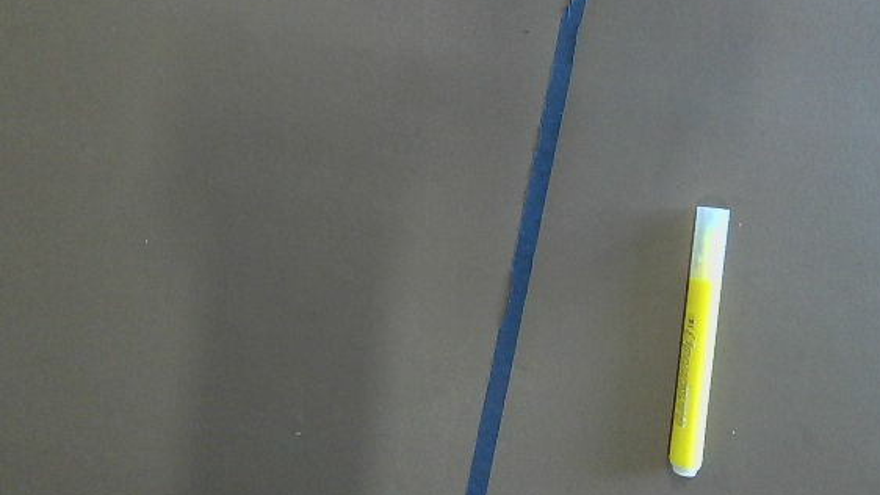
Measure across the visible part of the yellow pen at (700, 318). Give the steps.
Physical span ≈ 13.3 cm
Edge pixels: (683, 475), (713, 207)
Apparent span = √((713 − 683)² + (475 − 207)²) = 270 px
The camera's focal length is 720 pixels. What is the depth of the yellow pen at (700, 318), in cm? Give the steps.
Depth = focal length × physical span ÷ apparent span = 720 × 13.3 ÷ 270 = 35.5 cm
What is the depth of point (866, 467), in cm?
36.6
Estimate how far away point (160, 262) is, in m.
0.36
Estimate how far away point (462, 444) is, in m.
0.36
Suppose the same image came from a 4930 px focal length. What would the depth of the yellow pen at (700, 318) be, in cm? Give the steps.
Depth = focal length × physical span ÷ apparent span = 4930 × 13.3 ÷ 270 = 242.8 cm
